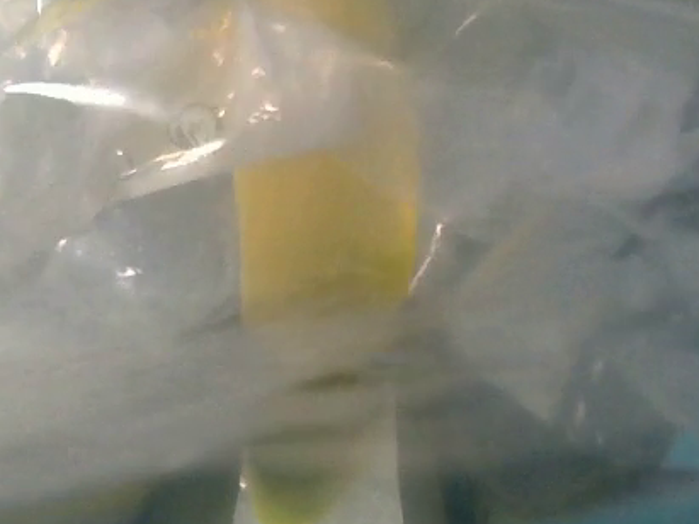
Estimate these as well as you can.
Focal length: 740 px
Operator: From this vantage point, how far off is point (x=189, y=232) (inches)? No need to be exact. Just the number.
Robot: 6
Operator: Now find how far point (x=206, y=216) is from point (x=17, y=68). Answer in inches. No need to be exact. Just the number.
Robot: 2
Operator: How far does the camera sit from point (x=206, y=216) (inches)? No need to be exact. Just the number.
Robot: 6
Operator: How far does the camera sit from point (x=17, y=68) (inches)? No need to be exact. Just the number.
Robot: 5
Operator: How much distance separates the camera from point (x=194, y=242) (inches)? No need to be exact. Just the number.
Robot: 6
